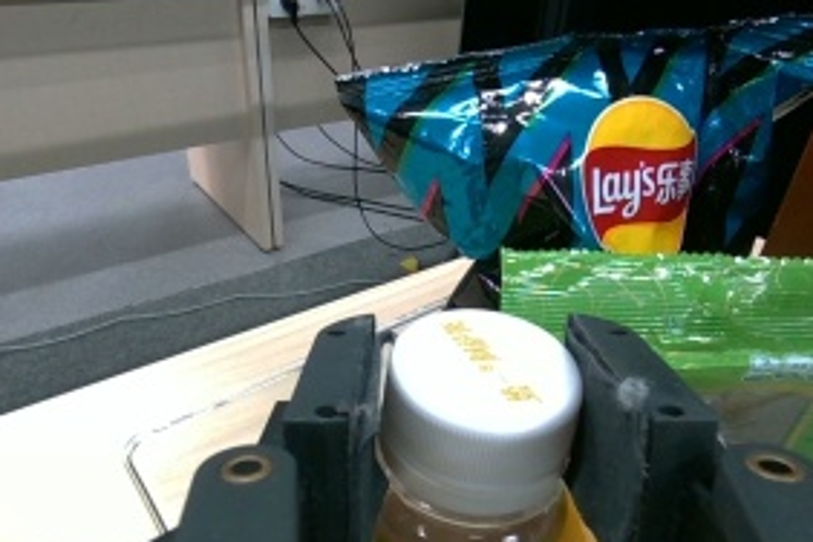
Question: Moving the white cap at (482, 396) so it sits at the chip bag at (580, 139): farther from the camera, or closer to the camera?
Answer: farther

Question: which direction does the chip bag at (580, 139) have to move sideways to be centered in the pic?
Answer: left

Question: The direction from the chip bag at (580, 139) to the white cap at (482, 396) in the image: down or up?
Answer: down

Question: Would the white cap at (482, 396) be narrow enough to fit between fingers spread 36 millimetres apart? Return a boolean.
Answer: true

